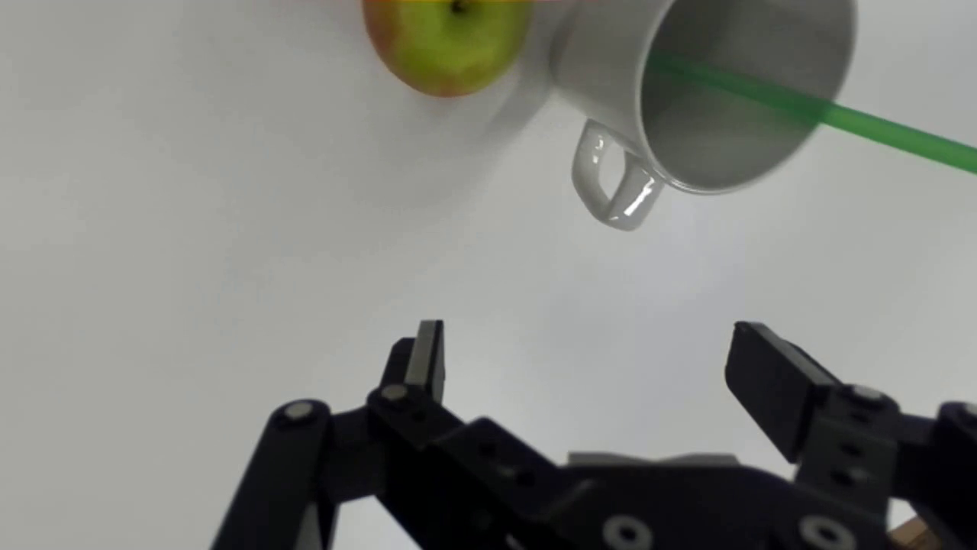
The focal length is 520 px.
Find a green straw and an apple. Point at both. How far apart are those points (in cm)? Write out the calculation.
Green straw: at (892, 134), depth ~ 16.8 cm
Apple: at (449, 49), depth ~ 19.4 cm
Gap in the image plane ~ 14.9 cm
Depth gap = 19.4 - 16.8 = 2.6 cm
Distance = sqrt(gap in the image plane**2 + depth gap**2) = sqrt(14.9**2 + 2.6**2) = 15.1 cm
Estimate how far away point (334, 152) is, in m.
0.26
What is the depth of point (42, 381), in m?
0.28
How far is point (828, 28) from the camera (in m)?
0.18
